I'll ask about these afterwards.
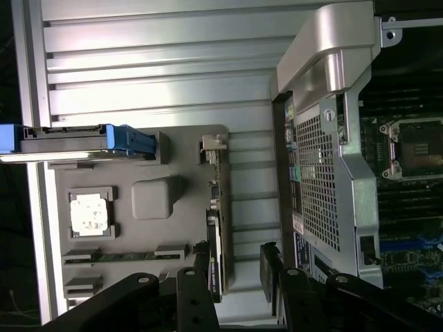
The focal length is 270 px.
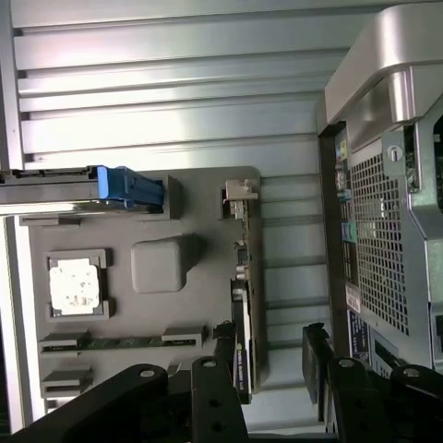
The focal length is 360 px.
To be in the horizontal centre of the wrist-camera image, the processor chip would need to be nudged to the right.
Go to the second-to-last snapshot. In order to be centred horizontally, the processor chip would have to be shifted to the right.
